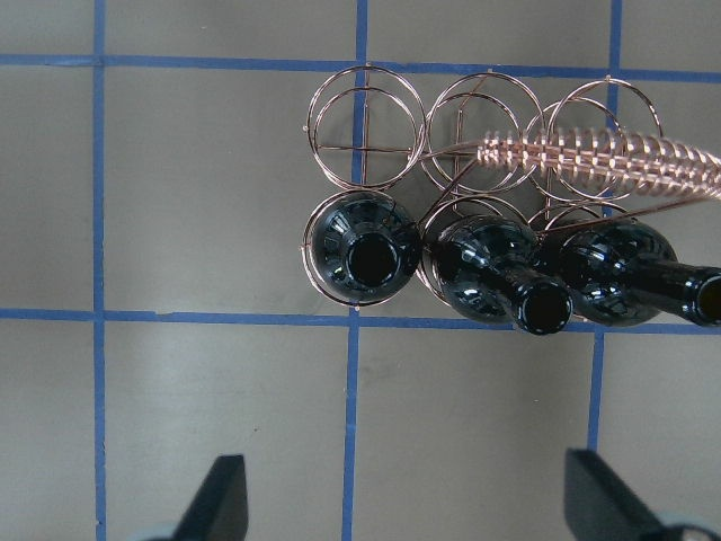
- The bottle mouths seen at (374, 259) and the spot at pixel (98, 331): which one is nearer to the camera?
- The closer one is the bottle mouths seen at (374, 259).
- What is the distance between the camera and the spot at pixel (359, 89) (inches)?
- Roughly 18.8 inches.
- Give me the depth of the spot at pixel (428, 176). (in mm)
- Estimated at 478 millimetres.
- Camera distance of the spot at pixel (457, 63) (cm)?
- It's about 48.0 centimetres away.
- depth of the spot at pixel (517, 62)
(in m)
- The depth is 0.481 metres.
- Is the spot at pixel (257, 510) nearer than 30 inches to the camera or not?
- yes
